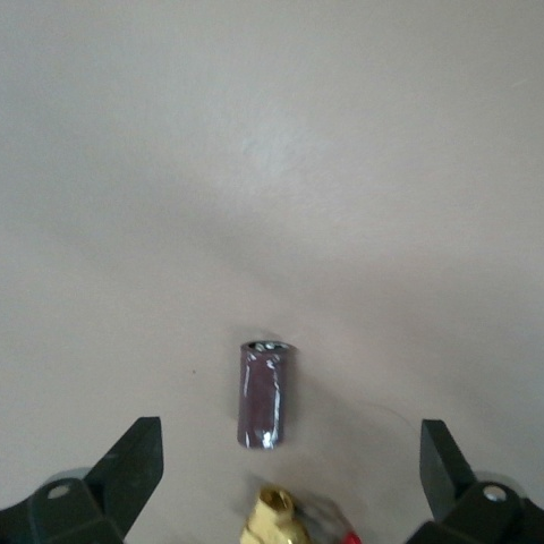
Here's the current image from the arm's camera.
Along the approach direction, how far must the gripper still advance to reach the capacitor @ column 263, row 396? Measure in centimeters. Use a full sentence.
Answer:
The approach depth from the fingertips to the capacitor @ column 263, row 396 is about 10.0 centimeters.
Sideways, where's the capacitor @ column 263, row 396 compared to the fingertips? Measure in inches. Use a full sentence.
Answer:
The side offset from the fingertips to the capacitor @ column 263, row 396 works out to 0.9 inches left.
